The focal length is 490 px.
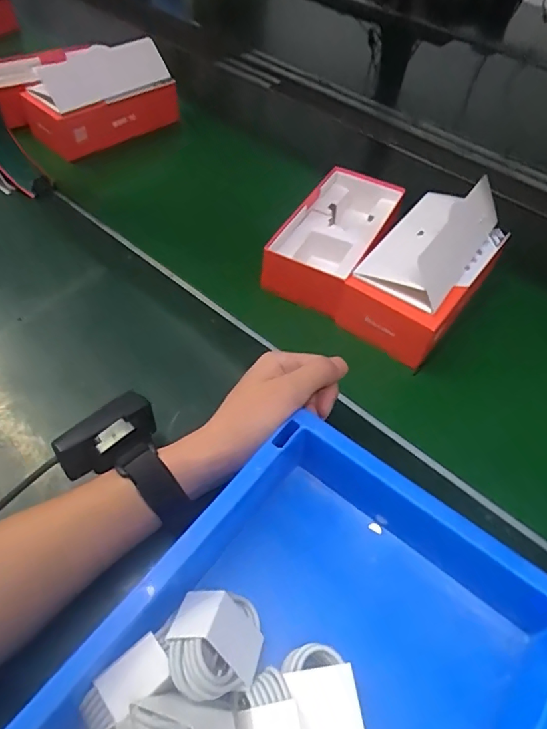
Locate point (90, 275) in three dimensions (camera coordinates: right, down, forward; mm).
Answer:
(-182, -88, 486)

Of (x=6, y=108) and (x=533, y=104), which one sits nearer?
(x=6, y=108)

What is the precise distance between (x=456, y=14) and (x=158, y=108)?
874 mm

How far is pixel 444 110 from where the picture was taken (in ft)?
4.207

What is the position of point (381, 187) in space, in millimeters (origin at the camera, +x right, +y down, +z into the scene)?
(125, -205, 568)

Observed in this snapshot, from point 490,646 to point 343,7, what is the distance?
1.324 m

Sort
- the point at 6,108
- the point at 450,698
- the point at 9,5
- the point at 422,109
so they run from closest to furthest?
the point at 450,698 < the point at 6,108 < the point at 9,5 < the point at 422,109

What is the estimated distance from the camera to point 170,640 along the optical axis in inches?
10.23

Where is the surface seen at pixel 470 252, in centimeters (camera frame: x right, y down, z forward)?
(18.7, -10.7, 46.7)

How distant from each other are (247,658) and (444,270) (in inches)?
13.18

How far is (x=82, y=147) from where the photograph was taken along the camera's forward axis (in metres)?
0.660

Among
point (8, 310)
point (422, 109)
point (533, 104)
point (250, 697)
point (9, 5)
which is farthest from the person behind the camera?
point (422, 109)

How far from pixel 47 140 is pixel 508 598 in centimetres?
71.2

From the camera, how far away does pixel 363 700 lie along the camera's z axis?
0.299m

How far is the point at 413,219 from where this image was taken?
494 millimetres

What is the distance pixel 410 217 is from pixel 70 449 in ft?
1.258

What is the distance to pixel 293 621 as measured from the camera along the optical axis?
0.327 metres

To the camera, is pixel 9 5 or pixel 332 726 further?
pixel 9 5

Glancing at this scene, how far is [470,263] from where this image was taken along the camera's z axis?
18.44 inches

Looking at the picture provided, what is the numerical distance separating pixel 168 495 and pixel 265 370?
0.352ft

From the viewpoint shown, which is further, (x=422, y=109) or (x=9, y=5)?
(x=422, y=109)

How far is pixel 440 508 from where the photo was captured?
305 millimetres

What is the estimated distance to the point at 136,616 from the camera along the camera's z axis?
0.263 metres
